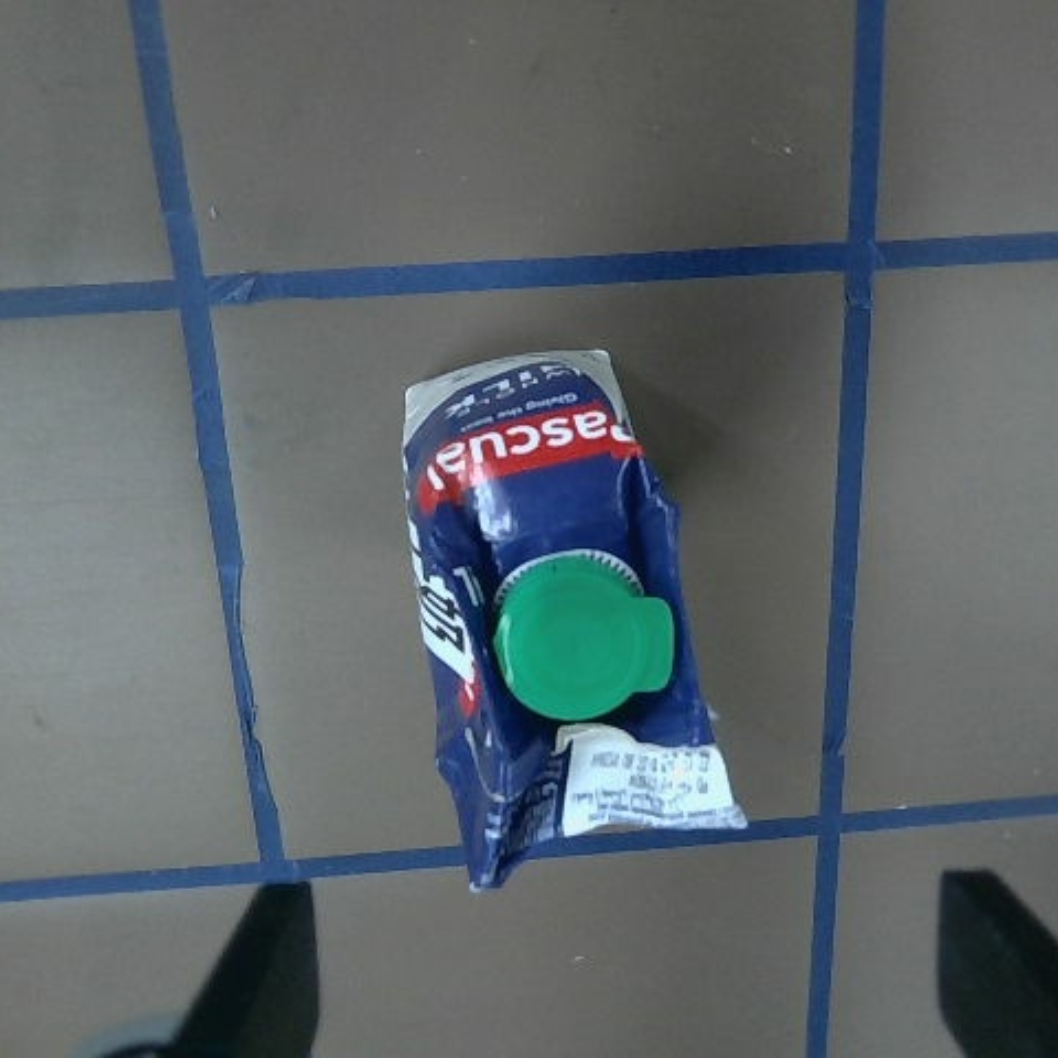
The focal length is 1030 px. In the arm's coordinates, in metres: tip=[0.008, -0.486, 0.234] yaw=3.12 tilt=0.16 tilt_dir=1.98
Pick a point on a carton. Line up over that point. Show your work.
Carton: pixel (554, 664)
Spot straight below the gripper: (586, 752)
Offset right in the picture ≈ -0.006 m
Offset up in the picture ≈ 0.020 m
Picture right, in the arm's axes = (cos(yaw), sin(yaw)) = (cos(3.12), sin(3.12)) = (-1.000, 0.022)
Picture up, in the arm's axes = (-sin(yaw), cos(yaw)) = (-0.022, -1.000)
Move = offset right · picture right + offset up · picture up = -0.006 · (-1.000, 0.022) + 0.020 · (-0.022, -1.000) = (0.006, -0.020) m
New position = tip + move = (0.008, -0.486) + (0.006, -0.020) = (0.014, -0.506) m
Length of the move = √(0.006² + (-0.020)²) = 0.021 m
Lined up already (within 0.02 m)? 0.021 ≥ 0.02, so no
